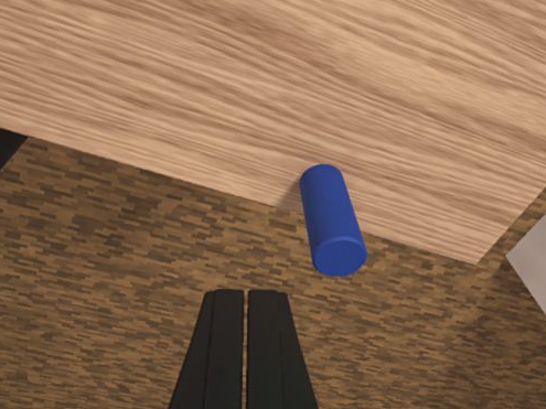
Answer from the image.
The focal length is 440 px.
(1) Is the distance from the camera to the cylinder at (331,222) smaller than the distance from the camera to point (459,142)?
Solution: Yes.
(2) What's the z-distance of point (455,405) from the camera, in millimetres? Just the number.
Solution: 2002
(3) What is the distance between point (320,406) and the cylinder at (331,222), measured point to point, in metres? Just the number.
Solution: 2.001
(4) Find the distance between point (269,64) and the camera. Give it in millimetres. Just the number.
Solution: 175
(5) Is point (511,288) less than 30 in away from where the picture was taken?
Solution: No.
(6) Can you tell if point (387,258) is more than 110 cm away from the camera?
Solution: Yes.
